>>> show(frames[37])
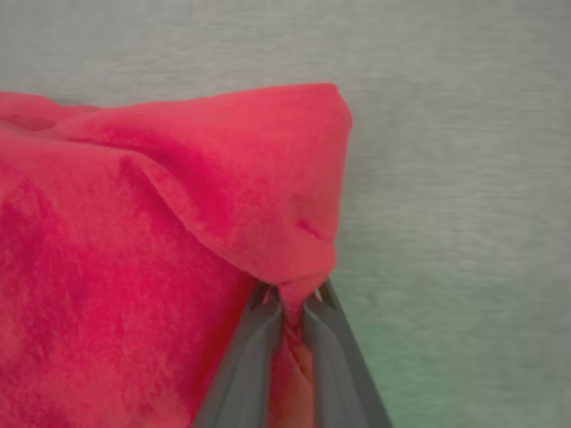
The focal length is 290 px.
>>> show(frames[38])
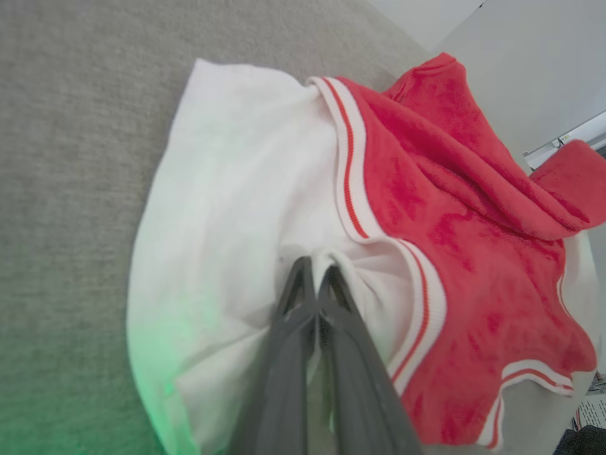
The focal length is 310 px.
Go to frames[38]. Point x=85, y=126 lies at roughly 3.3 inches from the camera.
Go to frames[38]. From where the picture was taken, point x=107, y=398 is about 2.8 inches away.
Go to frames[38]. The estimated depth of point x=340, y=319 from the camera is 3.0 inches.
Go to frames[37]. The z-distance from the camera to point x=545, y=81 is 5.7 inches.
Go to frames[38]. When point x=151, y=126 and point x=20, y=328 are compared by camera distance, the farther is point x=151, y=126.
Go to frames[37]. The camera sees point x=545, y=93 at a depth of 5.5 inches.
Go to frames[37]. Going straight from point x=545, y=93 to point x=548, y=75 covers 0.5 inches.
